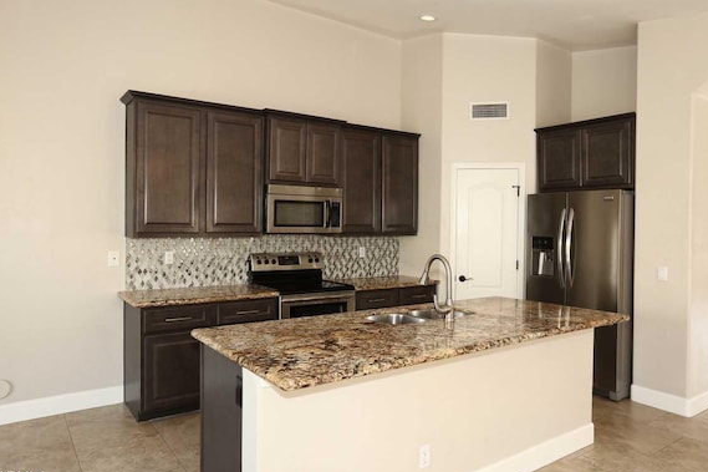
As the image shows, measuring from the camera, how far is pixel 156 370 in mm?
3826

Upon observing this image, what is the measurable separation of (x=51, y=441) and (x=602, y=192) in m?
4.64

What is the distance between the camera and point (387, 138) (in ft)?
17.7

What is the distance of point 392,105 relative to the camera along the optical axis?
587cm

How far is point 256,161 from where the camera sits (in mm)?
4470

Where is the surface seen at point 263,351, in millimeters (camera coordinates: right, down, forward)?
(-378, 482, 2196)

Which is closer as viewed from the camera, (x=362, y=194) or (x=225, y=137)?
(x=225, y=137)

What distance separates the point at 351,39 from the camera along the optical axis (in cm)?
550

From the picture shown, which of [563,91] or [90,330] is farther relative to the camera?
[563,91]

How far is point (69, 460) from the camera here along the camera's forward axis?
3.21m

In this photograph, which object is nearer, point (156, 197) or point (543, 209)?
point (156, 197)

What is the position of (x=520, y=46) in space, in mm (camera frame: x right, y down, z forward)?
(1694, -1923, 5358)

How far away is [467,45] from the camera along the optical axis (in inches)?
212

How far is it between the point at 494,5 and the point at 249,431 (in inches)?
158

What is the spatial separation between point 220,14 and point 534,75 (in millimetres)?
3097

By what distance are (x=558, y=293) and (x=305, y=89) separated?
10.2 feet

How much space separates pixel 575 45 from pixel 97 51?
4.58 meters

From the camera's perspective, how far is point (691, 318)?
4271 mm

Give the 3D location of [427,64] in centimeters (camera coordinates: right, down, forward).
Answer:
(77, -181, 556)

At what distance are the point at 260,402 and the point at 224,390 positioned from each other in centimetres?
41

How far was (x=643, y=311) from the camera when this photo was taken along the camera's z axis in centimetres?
451
